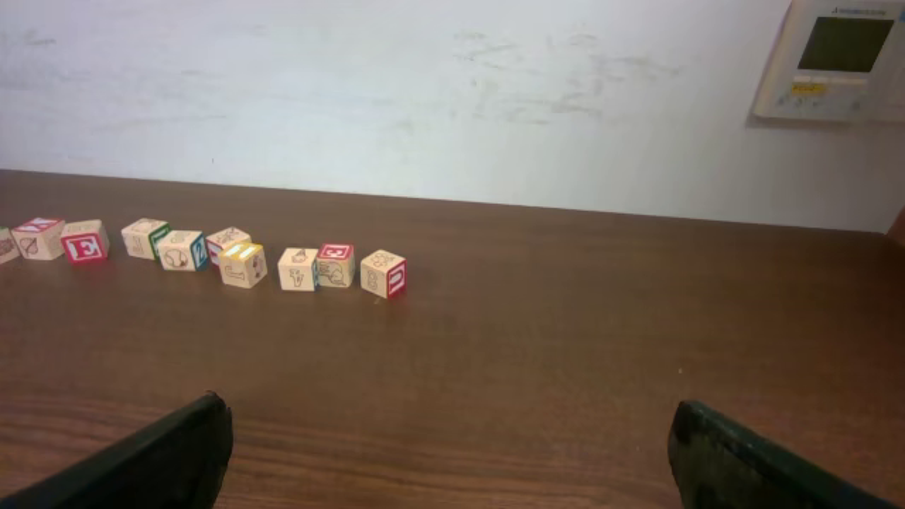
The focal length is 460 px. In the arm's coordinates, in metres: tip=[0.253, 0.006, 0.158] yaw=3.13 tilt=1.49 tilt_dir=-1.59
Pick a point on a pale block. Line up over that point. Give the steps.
Pale block: pixel (297, 266)
Spot straight below the gripper: below the picture
Offset right in the picture ≈ -0.130 m
Offset up in the picture ≈ 0.289 m
Picture right, in the arm's axes = (cos(yaw), sin(yaw)) = (cos(3.13), sin(3.13)) = (-1.000, 0.012)
Picture up, in the arm's axes = (-sin(yaw), cos(yaw)) = (-0.012, -1.000)
Move = offset right × picture right + offset up × picture up = -0.130 × (-1.000, 0.012) + 0.289 × (-0.012, -1.000) = (0.127, -0.291) m
Goal = tip + move = (0.253, 0.006) + (0.127, -0.291) = (0.380, -0.285) m
Length of the move = √(0.127² + (-0.291)²) = 0.318 m
Already lined up (within 0.02 m)? 0.318 ≥ 0.02, so no
